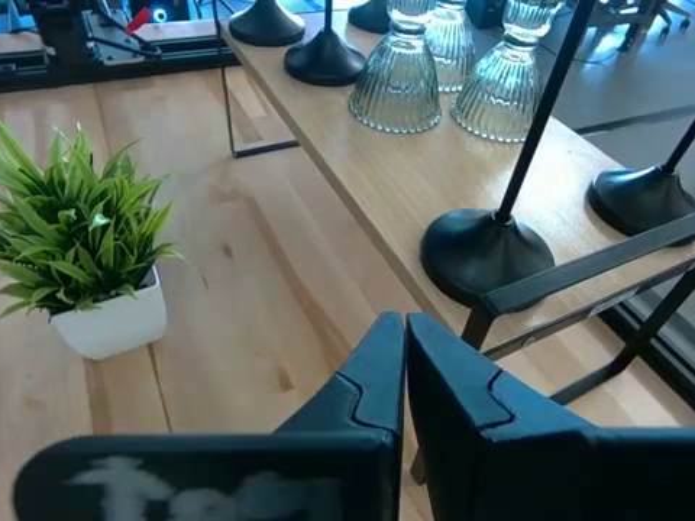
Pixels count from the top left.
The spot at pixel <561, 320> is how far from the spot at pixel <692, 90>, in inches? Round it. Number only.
137

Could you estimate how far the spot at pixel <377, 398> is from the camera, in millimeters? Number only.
67

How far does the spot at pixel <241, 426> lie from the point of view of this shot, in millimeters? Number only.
321

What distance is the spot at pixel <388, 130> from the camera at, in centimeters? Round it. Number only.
32

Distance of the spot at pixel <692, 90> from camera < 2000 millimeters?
no

